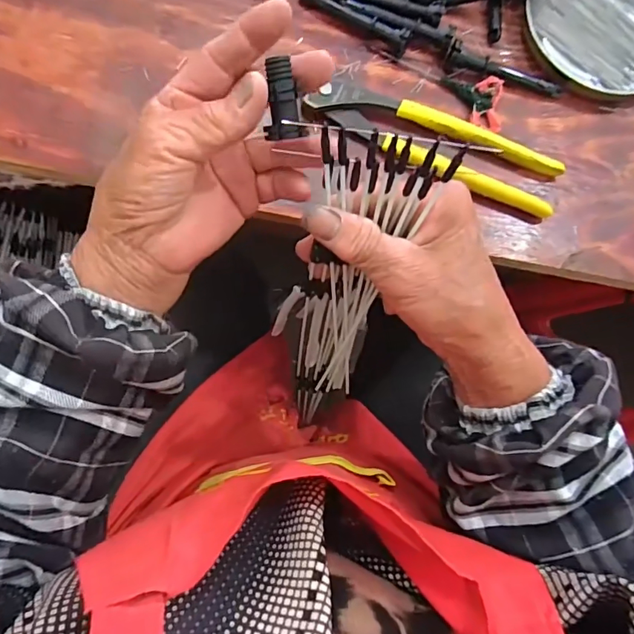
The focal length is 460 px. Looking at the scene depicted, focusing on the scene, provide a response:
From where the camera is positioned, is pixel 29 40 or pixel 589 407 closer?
pixel 589 407

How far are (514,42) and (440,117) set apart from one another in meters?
0.108

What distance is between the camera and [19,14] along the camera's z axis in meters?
0.349

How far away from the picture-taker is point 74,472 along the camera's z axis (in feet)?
0.814

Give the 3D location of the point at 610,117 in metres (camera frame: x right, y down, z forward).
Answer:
(0.240, -0.163, 0.380)

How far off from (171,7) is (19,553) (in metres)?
0.381

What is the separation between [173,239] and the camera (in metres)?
0.243

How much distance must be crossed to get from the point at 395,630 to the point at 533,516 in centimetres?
11.1

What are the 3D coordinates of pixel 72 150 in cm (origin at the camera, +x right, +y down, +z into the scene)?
(-17.8, -12.1, 33.9)

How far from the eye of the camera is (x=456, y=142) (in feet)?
1.182

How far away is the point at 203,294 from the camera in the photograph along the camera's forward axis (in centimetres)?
53.7

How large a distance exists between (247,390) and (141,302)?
27.7 cm

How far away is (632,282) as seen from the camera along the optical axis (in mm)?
353

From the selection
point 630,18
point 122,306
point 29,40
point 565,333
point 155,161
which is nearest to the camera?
point 155,161

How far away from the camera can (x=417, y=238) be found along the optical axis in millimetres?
239

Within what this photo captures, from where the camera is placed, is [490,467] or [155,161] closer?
[155,161]

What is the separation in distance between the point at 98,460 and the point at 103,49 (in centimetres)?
29.8

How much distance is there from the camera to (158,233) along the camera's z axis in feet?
0.790

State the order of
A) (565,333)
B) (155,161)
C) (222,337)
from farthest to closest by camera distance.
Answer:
(565,333), (222,337), (155,161)

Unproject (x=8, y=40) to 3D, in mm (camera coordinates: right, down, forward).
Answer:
(-229, -205, 345)

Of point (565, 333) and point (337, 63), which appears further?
point (565, 333)

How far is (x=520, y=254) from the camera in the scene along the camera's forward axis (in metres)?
0.359

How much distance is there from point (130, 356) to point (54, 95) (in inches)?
9.42
